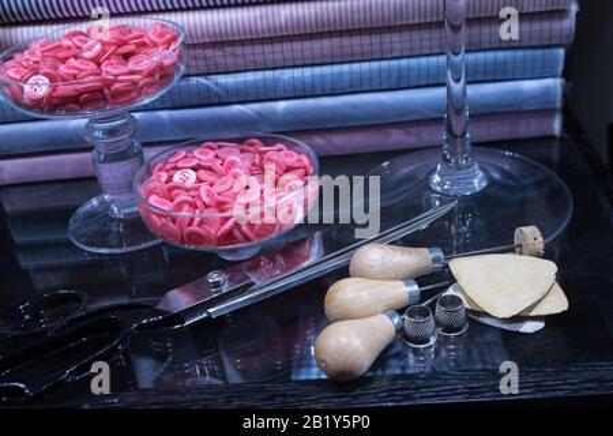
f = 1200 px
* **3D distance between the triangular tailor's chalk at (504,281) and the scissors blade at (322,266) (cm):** 11
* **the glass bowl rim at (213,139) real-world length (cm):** 12
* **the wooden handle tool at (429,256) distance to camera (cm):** 72
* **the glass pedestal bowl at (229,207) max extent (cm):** 11
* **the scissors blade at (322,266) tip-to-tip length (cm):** 18
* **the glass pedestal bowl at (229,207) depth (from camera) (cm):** 72
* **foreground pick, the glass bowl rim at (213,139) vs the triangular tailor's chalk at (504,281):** triangular tailor's chalk
